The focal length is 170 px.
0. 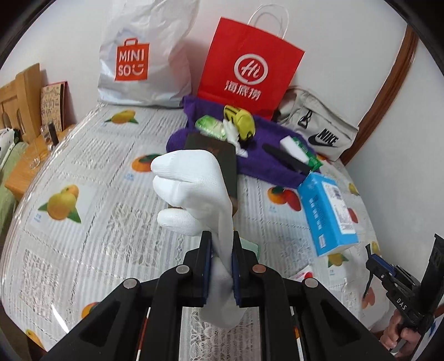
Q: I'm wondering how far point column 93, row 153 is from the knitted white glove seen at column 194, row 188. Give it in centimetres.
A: Close to 26.4 centimetres.
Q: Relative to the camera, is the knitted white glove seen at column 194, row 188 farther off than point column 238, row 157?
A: nope
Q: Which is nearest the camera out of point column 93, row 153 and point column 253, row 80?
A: Should be point column 93, row 153.
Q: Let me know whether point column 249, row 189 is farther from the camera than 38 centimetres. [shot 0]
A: nope
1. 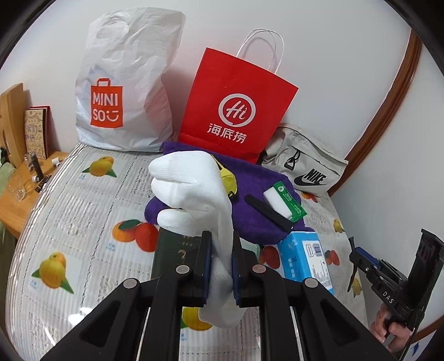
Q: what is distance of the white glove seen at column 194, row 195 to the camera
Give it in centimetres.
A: I'd say 9.7 centimetres.
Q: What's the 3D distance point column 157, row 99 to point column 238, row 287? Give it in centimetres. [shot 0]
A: Around 41.0 centimetres, point to point.
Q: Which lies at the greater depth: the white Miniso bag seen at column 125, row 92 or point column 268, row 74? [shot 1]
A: That would be point column 268, row 74.
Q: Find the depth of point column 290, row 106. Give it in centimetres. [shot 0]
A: About 44.2 centimetres from the camera.
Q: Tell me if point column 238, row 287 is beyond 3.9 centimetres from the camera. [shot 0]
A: yep
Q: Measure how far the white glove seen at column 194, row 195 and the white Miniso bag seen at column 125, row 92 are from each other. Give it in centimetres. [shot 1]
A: roughly 26.6 centimetres
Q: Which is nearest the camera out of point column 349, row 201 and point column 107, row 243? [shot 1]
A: Point column 107, row 243 is the nearer one.
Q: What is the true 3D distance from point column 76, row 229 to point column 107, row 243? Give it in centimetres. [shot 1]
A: About 6.5 centimetres, straight-line.
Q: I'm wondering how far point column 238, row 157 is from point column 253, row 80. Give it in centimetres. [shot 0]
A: Approximately 24.4 centimetres.
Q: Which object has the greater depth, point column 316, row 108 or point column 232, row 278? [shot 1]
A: Looks like point column 316, row 108.
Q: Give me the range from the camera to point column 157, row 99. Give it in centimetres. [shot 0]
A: Roughly 34.1 centimetres from the viewpoint.
